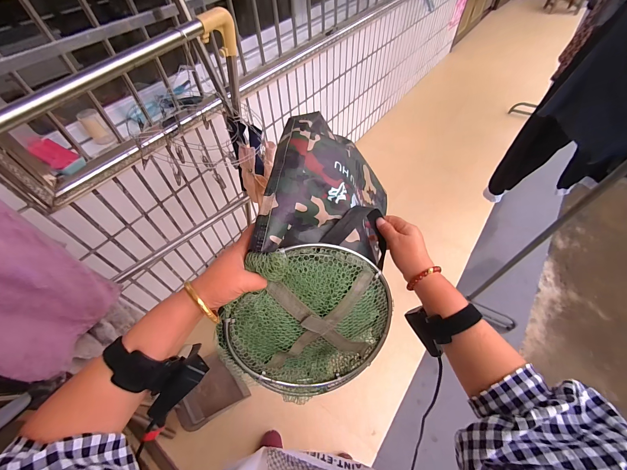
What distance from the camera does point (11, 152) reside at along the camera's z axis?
677mm

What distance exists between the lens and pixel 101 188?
881mm

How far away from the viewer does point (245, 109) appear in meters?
1.208

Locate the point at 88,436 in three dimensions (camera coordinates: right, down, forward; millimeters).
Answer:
(-213, 191, 254)

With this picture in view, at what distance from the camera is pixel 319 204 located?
0.363m

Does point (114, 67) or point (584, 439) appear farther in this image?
point (114, 67)

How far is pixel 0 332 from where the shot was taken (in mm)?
493

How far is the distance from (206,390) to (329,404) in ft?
1.842

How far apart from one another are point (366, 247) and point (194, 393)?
1146mm

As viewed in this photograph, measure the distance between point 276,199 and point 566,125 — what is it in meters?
1.039

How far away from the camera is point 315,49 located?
143.0 centimetres

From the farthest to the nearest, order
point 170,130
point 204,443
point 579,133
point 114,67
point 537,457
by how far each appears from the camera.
point 204,443 → point 170,130 → point 579,133 → point 114,67 → point 537,457

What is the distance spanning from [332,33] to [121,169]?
1310 mm

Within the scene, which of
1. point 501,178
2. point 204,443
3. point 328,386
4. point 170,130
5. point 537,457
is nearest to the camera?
point 537,457

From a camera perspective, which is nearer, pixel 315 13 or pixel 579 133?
pixel 579 133

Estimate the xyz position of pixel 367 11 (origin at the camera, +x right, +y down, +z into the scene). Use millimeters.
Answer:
(339, -1397, 1674)

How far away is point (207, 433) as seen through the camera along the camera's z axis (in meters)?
1.152

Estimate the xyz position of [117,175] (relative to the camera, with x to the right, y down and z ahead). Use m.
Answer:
(-0.665, -0.201, 0.911)

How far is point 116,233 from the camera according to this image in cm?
98.9

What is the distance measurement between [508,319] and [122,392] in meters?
1.685

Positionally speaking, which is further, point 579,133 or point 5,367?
point 579,133

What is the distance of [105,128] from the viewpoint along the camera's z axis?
2.827 feet

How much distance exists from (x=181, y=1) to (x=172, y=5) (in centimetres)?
9.2
